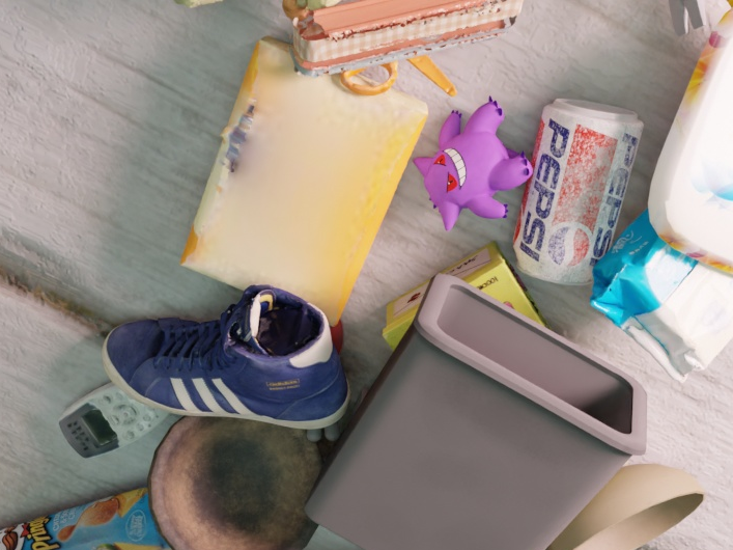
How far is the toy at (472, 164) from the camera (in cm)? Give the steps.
Edge pixels: (452, 111), (504, 218)
Real span ≈ 9.7 cm
Apparent span = √((504 − 452)² + (218 − 111)²) = 119 px
Focal length ≈ 950 px
Depth = focal length × real span ÷ apparent span = 950 × 9.7 ÷ 119 = 77.4 cm
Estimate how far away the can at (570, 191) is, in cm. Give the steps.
Edge pixels: (597, 103), (552, 282)
Real span ≈ 15.0 cm
Apparent span = √((597 − 552)² + (282 − 103)²) = 185 px
Depth = focal length × real span ÷ apparent span = 950 × 15.0 ÷ 185 = 77.0 cm
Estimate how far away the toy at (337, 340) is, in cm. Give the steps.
Edge pixels: (340, 321), (313, 442)
Real span ≈ 11.2 cm
Apparent span = √((340 − 313)² + (442 − 321)²) = 124 px
Depth = focal length × real span ÷ apparent span = 950 × 11.2 ÷ 124 = 85.8 cm
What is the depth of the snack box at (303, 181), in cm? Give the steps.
Edge pixels: (329, 74), (239, 289)
Real span ≈ 19.1 cm
Apparent span = √((329 − 239)² + (289 − 74)²) = 233 px
Depth = focal length × real span ÷ apparent span = 950 × 19.1 ÷ 233 = 77.9 cm
